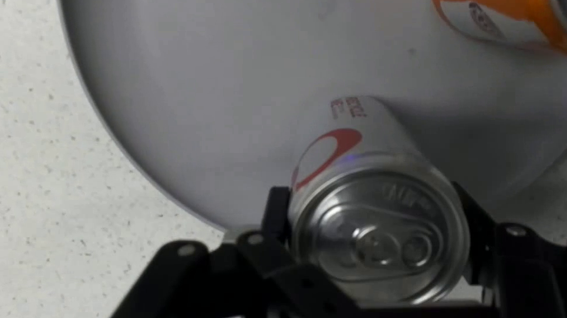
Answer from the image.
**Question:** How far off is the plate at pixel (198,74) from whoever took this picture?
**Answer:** 0.226 meters

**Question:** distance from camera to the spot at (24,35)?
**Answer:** 0.230 meters

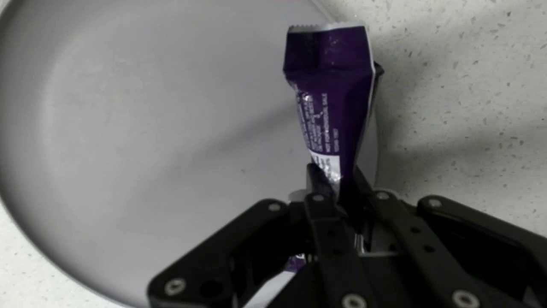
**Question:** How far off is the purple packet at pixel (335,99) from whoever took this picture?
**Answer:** 0.121 meters

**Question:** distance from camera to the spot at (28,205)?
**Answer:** 0.229 meters

